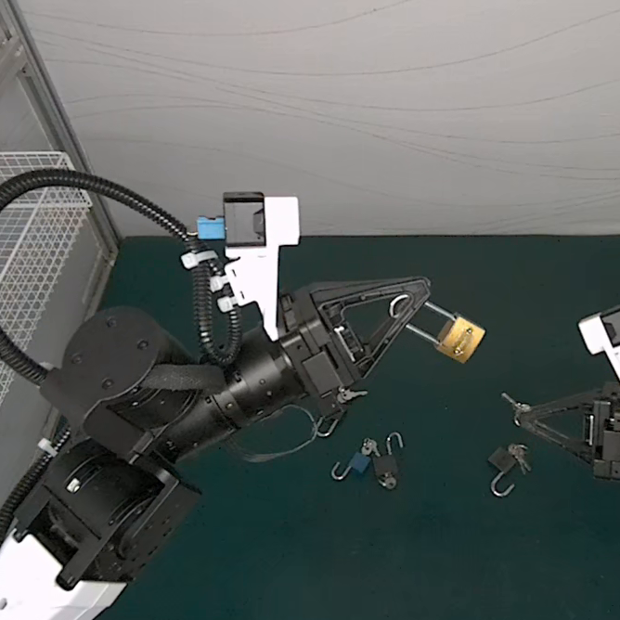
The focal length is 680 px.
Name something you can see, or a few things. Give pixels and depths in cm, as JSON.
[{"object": "dark padlock", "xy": [387, 476], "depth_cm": 94.2}]
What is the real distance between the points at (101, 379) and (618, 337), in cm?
42.1
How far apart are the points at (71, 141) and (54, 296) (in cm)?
44.7
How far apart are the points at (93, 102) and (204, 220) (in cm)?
76.5
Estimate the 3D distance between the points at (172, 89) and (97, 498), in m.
0.780
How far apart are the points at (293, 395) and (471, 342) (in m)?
0.132
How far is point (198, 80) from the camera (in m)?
1.030
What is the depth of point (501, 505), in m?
0.925
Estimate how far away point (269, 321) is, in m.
0.428
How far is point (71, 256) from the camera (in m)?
0.777
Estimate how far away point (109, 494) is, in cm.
41.1
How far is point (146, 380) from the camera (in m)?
0.364
